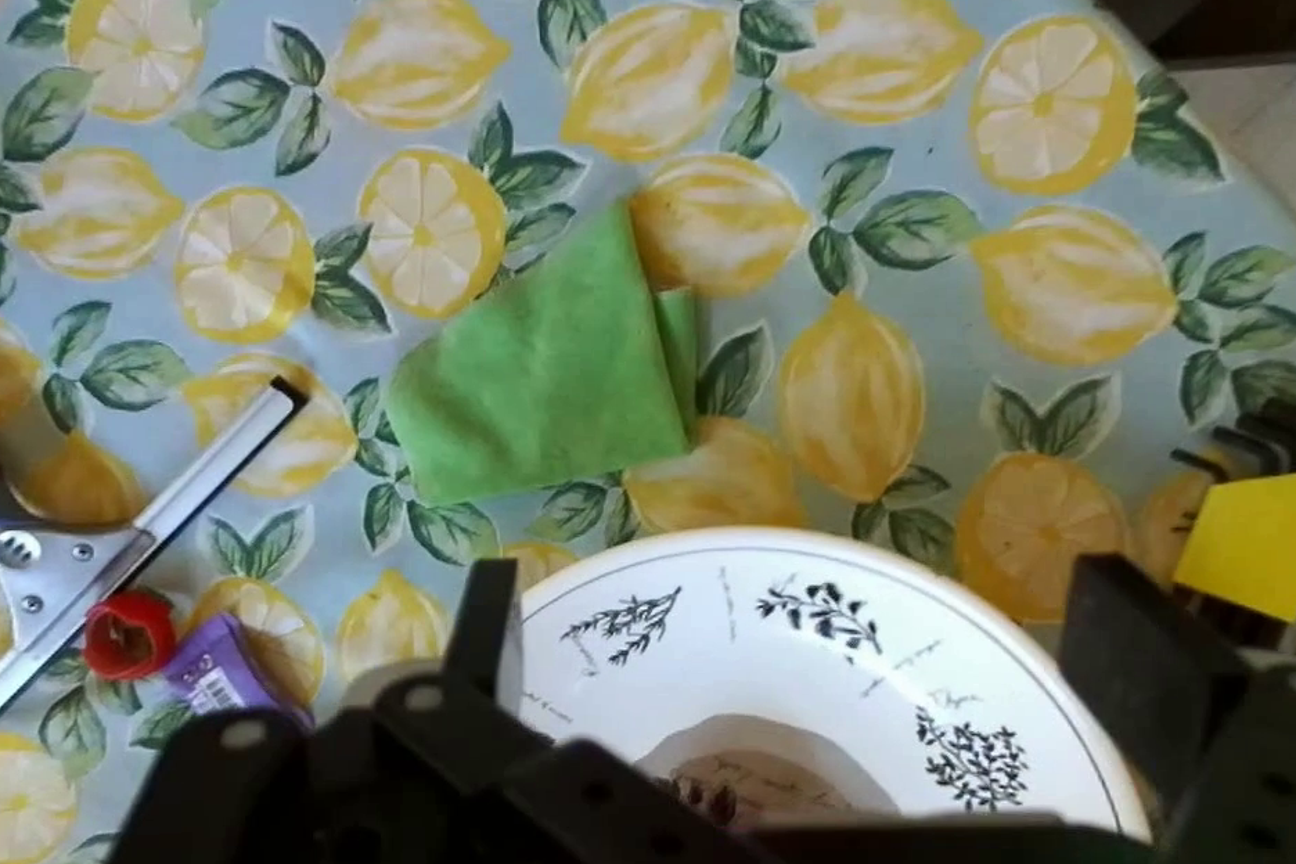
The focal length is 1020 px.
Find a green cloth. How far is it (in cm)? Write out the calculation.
Pixel: (537, 400)
Endpoints: (418, 498), (690, 294)
Apparent size = sqrt((690 - 418)**2 + (498 - 294)**2) = 340 px
Physical size ~ 16.2 cm
Distance from the camera = focal length * physical size / apparent size = 1020 * 16.2 / 340 = 48.6 cm
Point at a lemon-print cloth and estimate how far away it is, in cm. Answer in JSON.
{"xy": [218, 165], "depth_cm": 50.6}
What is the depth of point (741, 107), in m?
0.475
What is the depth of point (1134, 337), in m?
0.461
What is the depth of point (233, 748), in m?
0.104
